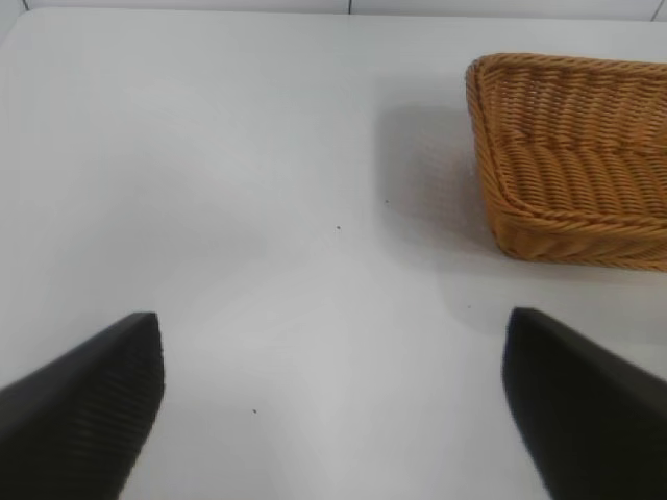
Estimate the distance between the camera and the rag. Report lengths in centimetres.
no rag in this image
Give the pixel coordinates of the basket.
(542, 223)
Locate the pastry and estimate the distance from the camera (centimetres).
pastry not found
